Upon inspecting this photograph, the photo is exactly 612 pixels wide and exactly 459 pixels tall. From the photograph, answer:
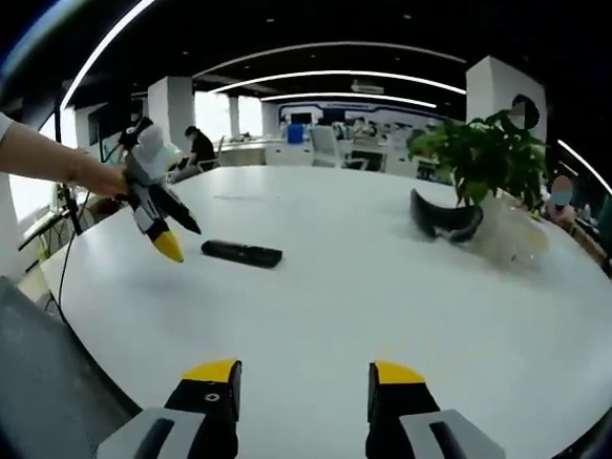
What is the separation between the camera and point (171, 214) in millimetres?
323

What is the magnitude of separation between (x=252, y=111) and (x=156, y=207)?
19.848 feet

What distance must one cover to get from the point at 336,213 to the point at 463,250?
1.001ft

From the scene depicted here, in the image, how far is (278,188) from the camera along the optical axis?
2.442ft

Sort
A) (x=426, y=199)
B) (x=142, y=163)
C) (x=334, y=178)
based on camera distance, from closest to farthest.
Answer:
(x=142, y=163) < (x=426, y=199) < (x=334, y=178)

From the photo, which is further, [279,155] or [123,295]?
[279,155]

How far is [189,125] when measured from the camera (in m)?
3.320

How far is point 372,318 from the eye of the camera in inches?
9.22

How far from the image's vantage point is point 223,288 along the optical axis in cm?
28.4

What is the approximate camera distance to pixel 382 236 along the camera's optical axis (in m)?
0.420

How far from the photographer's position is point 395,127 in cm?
479.5

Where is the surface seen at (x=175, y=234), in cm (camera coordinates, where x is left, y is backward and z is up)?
(29.2, -44.0, -0.5)

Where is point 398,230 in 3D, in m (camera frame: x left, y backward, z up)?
(-0.198, -0.449, 0.001)

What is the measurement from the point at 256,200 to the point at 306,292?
41.5 centimetres

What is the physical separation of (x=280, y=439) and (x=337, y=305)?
0.559ft

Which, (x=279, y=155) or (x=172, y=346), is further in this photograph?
(x=279, y=155)

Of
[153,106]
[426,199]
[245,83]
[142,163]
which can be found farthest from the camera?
[245,83]

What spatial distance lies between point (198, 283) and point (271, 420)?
0.223m

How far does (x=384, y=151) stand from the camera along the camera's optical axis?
8.459ft

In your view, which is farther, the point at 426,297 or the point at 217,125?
the point at 217,125

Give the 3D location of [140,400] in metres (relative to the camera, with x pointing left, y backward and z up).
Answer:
(0.161, -0.118, -0.158)

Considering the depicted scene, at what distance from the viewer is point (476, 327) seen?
0.201 m

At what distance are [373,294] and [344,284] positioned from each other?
42 millimetres
